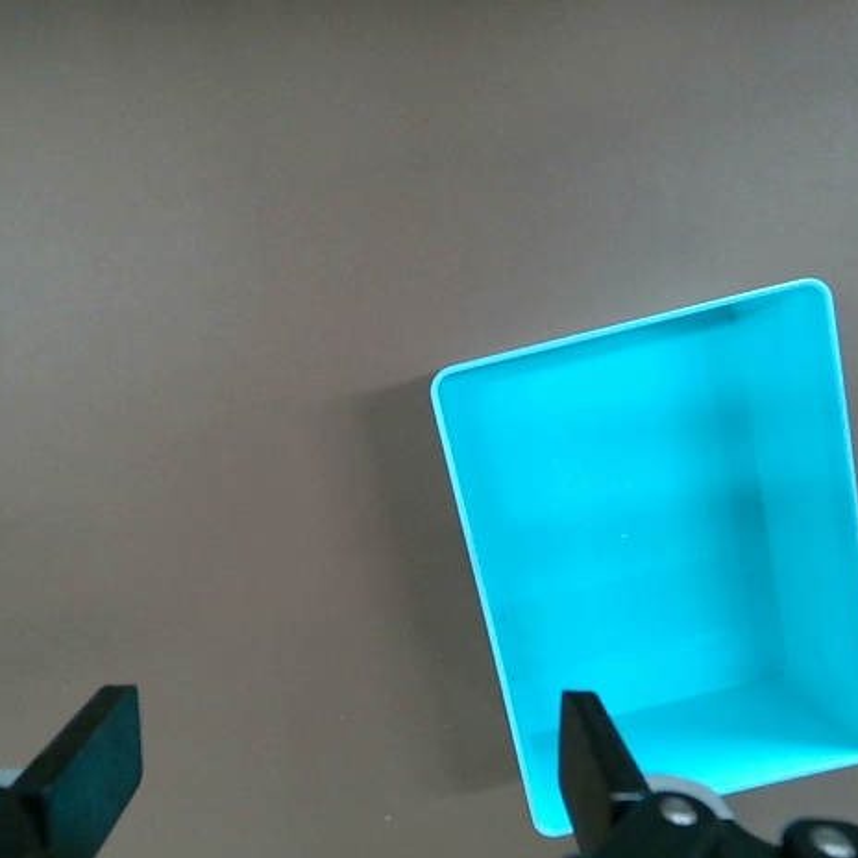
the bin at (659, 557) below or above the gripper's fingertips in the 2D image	above
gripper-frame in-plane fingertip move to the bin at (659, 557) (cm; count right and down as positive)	20.8, 6.8
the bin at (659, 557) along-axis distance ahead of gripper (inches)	14.6
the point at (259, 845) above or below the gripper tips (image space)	below
